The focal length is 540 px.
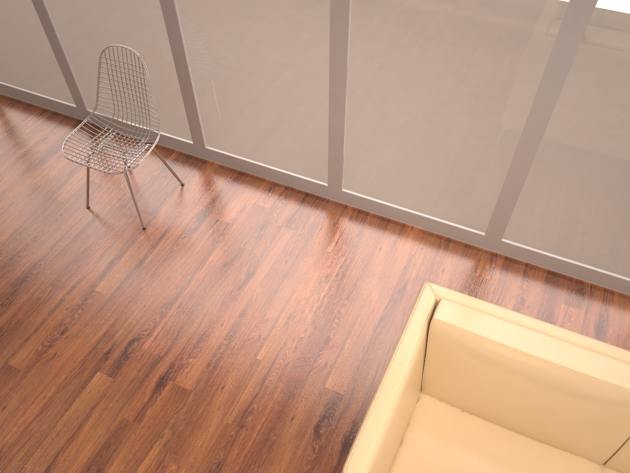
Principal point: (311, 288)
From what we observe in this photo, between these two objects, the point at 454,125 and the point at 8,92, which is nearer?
the point at 454,125

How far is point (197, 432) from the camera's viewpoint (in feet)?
8.71

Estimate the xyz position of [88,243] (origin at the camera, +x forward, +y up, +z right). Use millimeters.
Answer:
(3392, 285, -1388)

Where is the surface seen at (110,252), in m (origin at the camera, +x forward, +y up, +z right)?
(3.34, 0.22, -1.24)

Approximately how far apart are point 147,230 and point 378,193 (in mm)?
1474

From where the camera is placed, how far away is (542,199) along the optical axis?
287 cm

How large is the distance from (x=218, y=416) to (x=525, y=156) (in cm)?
201

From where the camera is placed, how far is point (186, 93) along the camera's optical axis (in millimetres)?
3418

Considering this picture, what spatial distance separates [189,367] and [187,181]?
56.9 inches

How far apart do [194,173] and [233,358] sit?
1.50 metres

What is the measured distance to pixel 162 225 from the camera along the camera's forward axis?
3476 mm

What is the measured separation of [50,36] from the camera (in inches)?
140

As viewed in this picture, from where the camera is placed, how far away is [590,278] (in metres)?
3.11

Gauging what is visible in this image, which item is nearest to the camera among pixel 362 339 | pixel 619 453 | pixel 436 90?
pixel 619 453

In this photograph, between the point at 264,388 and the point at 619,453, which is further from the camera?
the point at 264,388

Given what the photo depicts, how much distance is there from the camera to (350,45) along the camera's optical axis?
8.80ft

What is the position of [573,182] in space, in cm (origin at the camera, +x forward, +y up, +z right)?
(271, 53, 131)

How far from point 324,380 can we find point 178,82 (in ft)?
6.72

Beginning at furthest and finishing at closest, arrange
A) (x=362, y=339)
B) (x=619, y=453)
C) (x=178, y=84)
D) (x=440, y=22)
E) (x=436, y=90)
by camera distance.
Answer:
(x=178, y=84)
(x=362, y=339)
(x=436, y=90)
(x=440, y=22)
(x=619, y=453)

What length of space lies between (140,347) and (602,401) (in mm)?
2207

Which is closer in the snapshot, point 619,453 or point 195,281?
point 619,453

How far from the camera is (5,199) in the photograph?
363 centimetres

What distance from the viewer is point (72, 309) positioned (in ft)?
10.2
